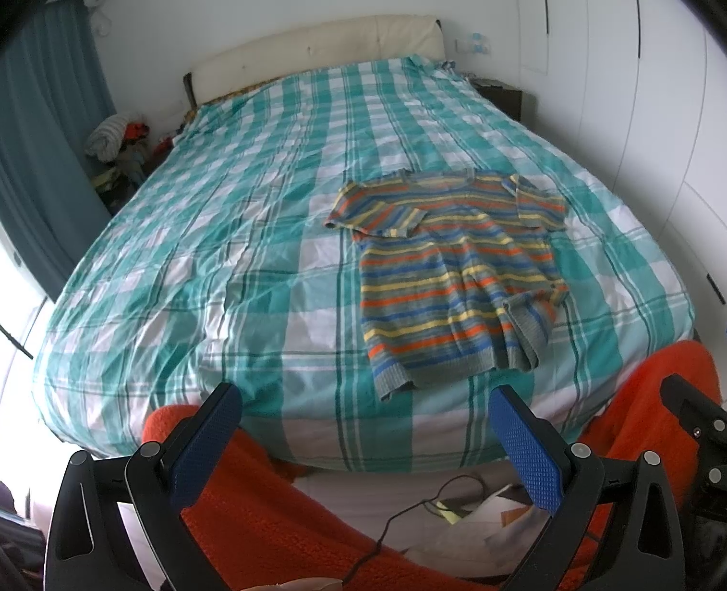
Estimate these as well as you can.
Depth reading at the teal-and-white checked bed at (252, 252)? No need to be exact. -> Approximately 52 centimetres
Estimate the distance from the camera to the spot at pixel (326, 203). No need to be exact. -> Approximately 60 centimetres
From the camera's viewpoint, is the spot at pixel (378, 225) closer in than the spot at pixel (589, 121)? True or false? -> True
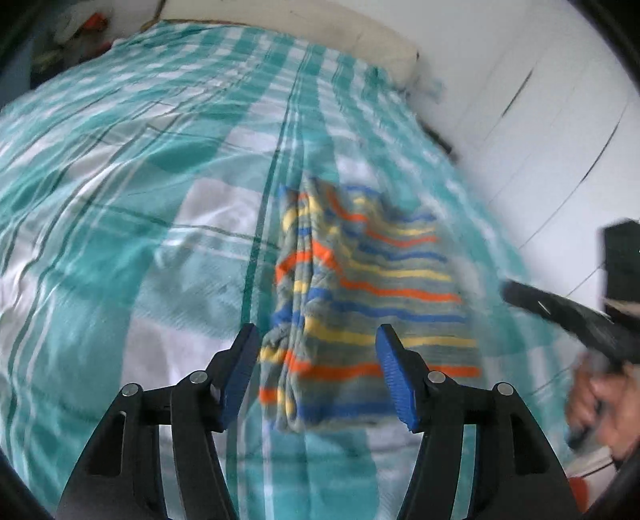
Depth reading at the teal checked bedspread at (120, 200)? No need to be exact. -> Approximately 16 centimetres
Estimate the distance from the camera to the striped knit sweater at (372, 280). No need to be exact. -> Approximately 22 centimetres
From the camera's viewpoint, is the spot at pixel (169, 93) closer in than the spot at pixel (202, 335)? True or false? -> False
